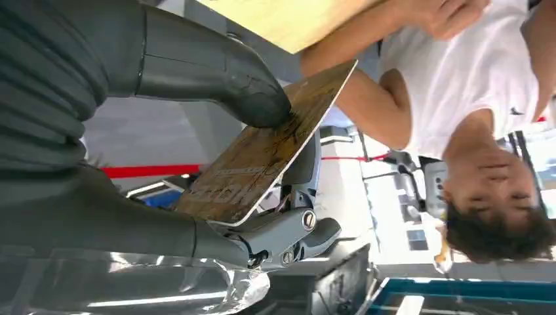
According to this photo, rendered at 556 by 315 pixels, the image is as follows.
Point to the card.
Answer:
(262, 153)

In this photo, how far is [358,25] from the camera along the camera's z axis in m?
0.570

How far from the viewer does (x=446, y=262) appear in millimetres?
1669
